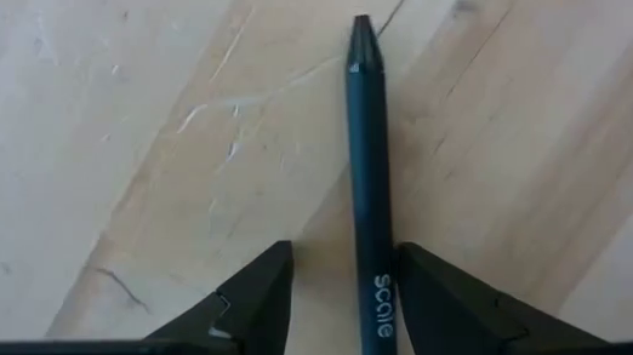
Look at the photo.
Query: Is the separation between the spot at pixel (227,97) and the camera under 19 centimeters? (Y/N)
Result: Y
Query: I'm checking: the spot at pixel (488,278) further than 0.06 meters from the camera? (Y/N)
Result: Y
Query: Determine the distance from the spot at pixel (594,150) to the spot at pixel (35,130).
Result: Around 15.0 centimeters.
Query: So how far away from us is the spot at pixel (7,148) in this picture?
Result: I'd estimate 10.2 centimeters.
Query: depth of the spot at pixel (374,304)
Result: About 10.2 centimeters from the camera.
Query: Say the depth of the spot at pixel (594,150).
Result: Roughly 10.7 centimeters.
